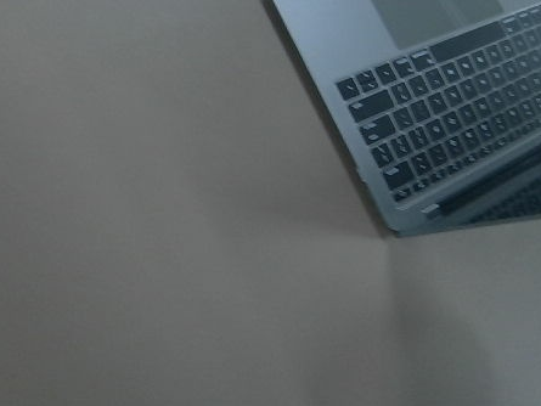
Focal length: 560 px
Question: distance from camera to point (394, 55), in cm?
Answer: around 44.5 cm

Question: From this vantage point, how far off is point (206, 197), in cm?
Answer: around 36.2 cm

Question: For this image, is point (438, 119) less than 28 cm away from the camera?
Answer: no

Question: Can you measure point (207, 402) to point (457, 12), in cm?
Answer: around 37.6 cm

